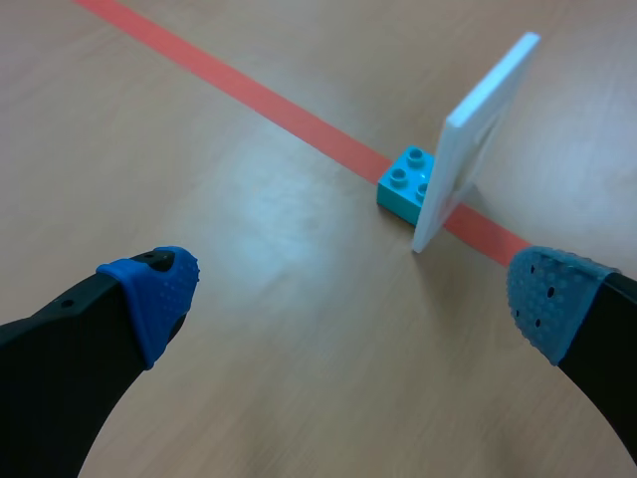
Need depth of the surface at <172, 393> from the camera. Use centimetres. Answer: It's 17.9 centimetres away.
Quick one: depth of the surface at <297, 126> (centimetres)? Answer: The surface at <297, 126> sits about 23.7 centimetres away.
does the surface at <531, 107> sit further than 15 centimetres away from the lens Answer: Yes
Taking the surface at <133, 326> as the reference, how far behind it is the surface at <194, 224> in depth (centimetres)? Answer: Around 12.5 centimetres, I think.
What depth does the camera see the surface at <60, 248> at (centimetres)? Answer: The camera is 20.9 centimetres from the surface at <60, 248>.
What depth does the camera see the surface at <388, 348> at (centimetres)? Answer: The depth is 18.5 centimetres.
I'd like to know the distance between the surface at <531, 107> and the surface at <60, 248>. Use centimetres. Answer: 28.6 centimetres
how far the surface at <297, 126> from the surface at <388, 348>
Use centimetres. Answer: Roughly 13.9 centimetres in a straight line.
